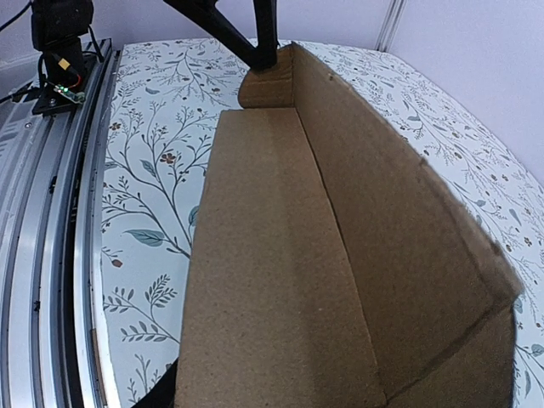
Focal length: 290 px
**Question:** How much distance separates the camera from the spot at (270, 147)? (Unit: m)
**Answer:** The camera is 0.138 metres from the spot at (270, 147).

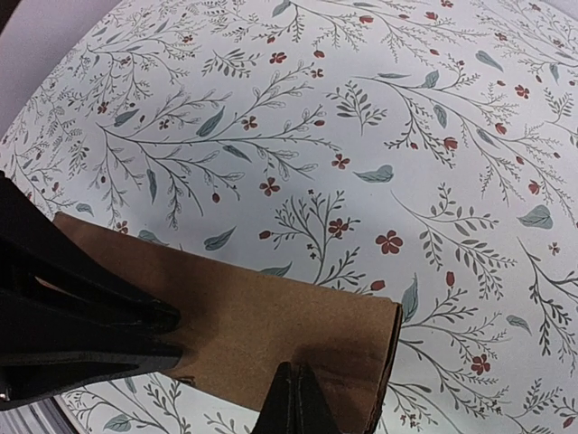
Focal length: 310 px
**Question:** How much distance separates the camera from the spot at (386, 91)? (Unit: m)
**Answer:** The camera is 0.235 metres from the spot at (386, 91).

